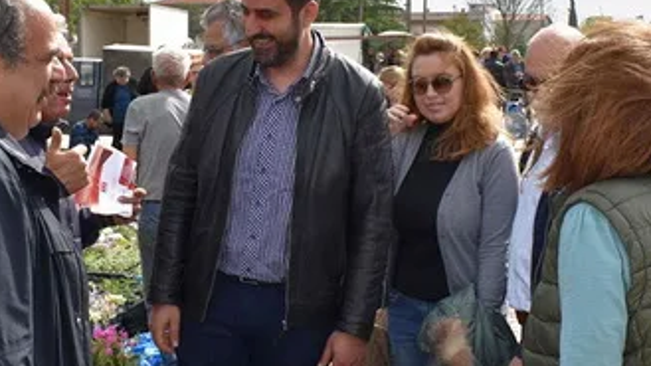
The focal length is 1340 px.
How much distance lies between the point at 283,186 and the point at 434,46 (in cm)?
86

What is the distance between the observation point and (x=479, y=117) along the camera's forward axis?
4779 millimetres

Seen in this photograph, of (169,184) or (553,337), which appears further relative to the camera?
(169,184)

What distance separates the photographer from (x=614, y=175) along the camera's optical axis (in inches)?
113

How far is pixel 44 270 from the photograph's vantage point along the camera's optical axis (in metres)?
2.63

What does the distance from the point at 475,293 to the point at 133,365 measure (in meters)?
3.58

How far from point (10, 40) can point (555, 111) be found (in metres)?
1.17

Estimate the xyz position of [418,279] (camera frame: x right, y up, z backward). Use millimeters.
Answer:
(330, -346, -4799)

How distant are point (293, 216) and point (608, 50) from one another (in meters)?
1.58

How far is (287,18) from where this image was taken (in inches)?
171

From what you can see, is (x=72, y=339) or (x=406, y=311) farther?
(x=406, y=311)

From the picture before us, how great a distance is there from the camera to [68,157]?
320 cm

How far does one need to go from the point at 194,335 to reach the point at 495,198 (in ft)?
3.77

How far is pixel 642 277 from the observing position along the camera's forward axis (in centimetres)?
275

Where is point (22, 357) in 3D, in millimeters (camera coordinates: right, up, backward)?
(-560, -322, -2437)

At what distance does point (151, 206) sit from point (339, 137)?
3.93 metres

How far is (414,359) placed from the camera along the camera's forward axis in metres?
4.81

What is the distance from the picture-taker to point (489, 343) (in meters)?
4.54

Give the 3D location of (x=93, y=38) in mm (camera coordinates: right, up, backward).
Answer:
(-4749, 2964, -27306)

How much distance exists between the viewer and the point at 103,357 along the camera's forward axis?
7.39 metres

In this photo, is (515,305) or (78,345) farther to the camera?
(515,305)
